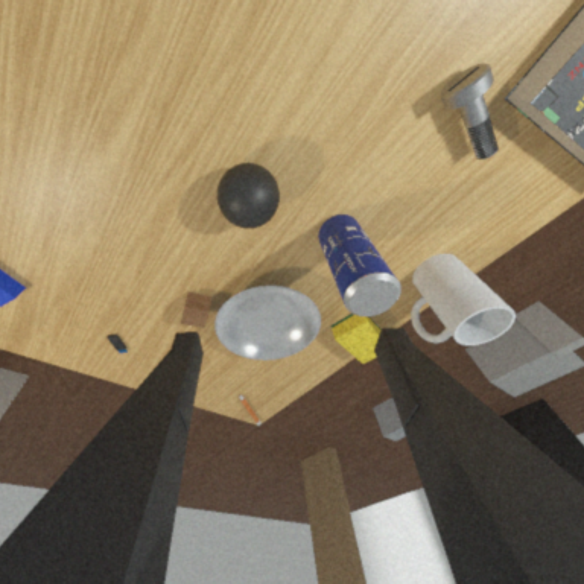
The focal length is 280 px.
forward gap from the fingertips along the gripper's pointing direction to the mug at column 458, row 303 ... 17.3 cm
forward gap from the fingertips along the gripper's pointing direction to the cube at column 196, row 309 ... 21.7 cm
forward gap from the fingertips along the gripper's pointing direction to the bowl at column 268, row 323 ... 25.2 cm
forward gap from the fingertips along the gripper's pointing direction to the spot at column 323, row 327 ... 25.9 cm
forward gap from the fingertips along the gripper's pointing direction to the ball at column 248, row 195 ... 18.9 cm
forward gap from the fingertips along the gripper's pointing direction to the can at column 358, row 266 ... 14.3 cm
